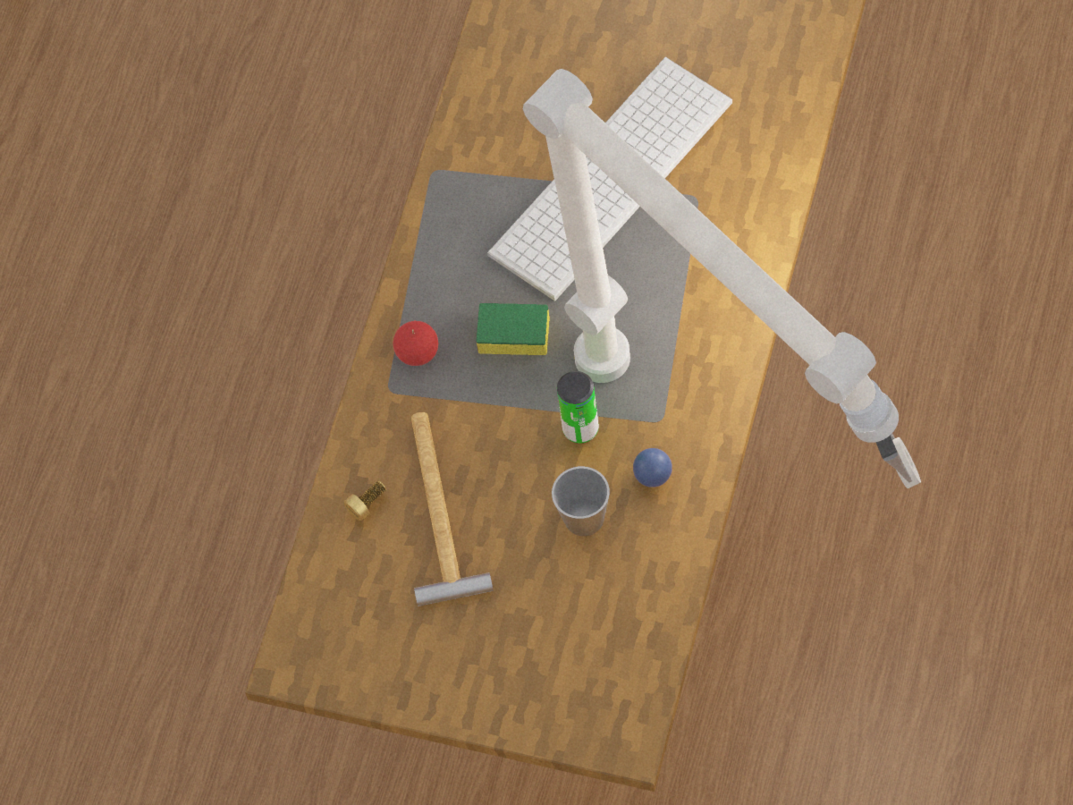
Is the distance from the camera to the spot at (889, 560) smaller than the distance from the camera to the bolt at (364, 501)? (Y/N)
N
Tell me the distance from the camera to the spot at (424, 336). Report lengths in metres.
5.02
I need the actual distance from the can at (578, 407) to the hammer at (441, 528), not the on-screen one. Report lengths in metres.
0.26
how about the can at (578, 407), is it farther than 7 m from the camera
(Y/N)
N
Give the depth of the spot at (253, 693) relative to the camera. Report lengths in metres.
4.85
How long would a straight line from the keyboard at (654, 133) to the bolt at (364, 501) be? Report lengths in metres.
0.75
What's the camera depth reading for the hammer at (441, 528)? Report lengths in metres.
4.92
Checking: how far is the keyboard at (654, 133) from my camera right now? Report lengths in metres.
5.21
